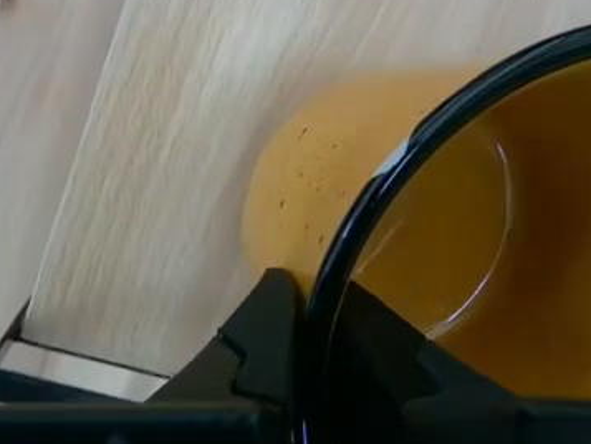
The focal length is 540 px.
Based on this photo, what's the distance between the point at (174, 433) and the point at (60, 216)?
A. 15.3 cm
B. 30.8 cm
A

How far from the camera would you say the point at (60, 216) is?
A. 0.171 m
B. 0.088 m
A

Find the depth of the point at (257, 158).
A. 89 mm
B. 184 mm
B

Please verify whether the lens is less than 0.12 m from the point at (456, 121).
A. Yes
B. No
A

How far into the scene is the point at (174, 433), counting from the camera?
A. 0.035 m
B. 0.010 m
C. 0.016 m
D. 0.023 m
A

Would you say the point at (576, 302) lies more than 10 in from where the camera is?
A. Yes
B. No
B

